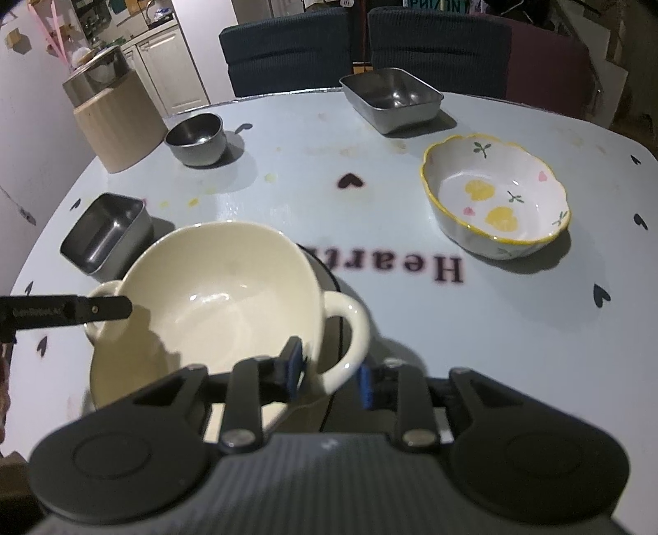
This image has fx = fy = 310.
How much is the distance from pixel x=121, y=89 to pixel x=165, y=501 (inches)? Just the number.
21.8
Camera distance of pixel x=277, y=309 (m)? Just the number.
0.200
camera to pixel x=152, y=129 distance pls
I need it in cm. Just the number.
42.1
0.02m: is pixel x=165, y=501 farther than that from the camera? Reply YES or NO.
YES.
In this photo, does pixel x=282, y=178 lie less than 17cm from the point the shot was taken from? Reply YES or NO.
NO.
